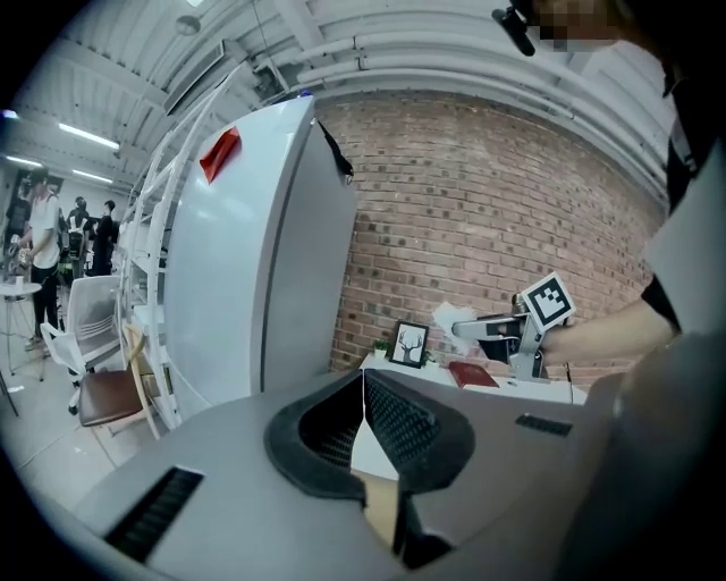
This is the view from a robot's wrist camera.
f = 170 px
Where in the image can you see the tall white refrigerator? (255,251)
